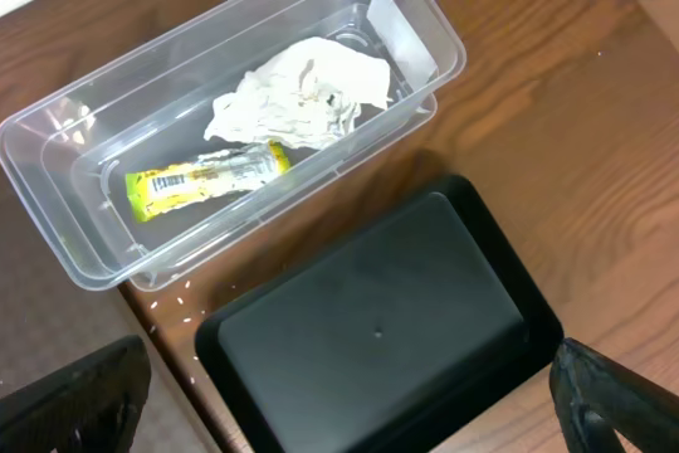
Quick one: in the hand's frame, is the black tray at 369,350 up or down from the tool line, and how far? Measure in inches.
down 7.3 in

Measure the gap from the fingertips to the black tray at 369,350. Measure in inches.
11.3 in

